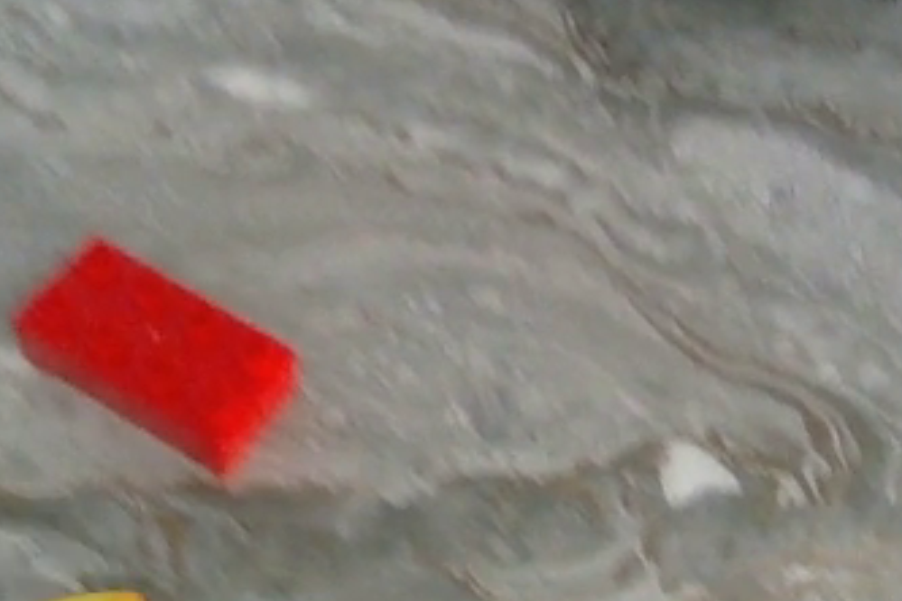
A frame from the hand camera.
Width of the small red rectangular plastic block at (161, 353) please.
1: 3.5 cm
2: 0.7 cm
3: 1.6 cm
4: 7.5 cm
1
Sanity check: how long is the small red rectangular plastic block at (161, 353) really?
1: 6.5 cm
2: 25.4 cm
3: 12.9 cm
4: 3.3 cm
1
